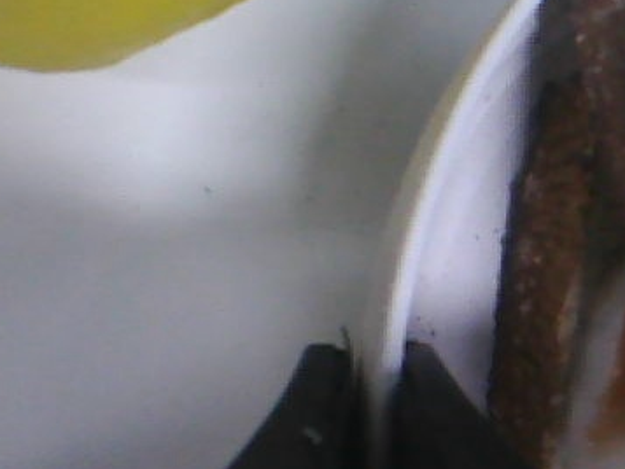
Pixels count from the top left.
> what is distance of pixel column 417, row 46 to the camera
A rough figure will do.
20 cm
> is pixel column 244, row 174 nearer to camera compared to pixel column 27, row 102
Nope
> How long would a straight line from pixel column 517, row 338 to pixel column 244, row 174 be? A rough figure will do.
6 cm
